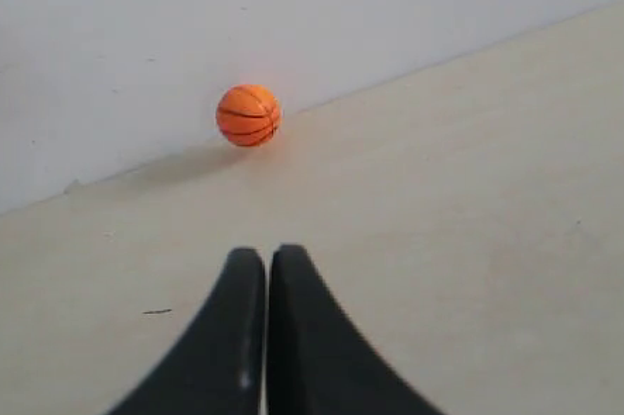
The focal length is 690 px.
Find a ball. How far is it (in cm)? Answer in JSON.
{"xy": [250, 113], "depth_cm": 65.8}
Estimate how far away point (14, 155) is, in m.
0.711
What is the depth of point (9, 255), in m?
0.659
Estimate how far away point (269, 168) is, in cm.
63.5
